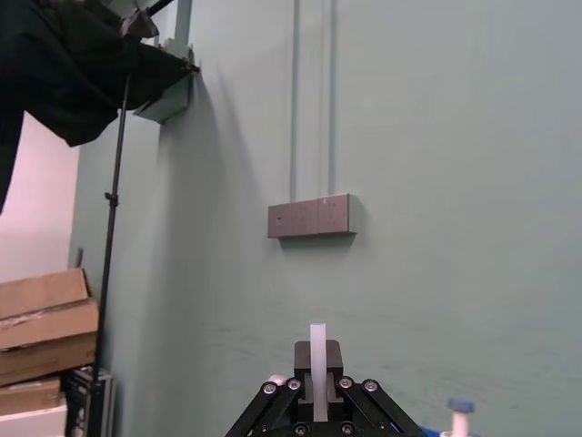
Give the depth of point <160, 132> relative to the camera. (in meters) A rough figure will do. 1.57 m
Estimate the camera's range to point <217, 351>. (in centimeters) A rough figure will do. 112 cm
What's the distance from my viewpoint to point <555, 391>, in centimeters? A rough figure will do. 54 cm
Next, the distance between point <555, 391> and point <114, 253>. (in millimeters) 1827 mm
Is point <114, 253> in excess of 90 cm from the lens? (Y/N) Y
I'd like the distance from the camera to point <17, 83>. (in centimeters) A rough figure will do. 100 cm
